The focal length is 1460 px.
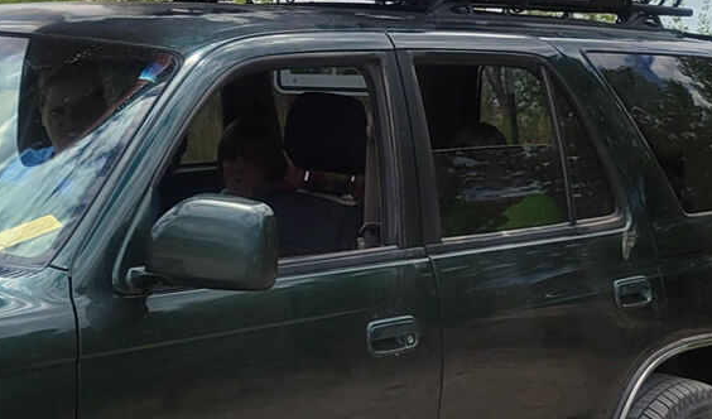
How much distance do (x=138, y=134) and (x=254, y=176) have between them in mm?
990

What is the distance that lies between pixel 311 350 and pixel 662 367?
1.63 m

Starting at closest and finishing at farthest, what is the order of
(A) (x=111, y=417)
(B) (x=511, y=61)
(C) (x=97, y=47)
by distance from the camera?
(A) (x=111, y=417)
(C) (x=97, y=47)
(B) (x=511, y=61)

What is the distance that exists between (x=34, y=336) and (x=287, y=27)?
1206mm

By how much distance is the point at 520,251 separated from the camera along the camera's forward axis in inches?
157

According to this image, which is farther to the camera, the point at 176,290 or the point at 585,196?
the point at 585,196

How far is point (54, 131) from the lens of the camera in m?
3.35

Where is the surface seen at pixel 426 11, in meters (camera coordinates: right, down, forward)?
(0.20, -0.58, 4.28)

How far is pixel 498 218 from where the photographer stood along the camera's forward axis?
4004mm

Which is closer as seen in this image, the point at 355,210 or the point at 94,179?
the point at 94,179

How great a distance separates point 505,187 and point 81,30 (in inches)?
48.7

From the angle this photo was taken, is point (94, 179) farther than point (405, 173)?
No

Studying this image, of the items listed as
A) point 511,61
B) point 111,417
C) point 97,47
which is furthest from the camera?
point 511,61

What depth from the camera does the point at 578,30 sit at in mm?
4597

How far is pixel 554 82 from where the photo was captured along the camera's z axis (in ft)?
14.2

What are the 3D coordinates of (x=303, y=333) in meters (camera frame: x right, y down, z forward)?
(-0.12, 0.28, 3.38)

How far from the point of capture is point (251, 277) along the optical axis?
9.60 feet

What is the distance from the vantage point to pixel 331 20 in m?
3.86

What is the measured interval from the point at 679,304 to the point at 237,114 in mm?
1457

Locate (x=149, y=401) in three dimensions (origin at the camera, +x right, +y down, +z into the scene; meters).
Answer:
(-0.43, 0.40, 3.05)

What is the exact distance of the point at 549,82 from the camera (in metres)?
4.33

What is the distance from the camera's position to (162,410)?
10.1ft

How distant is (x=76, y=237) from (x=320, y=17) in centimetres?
113
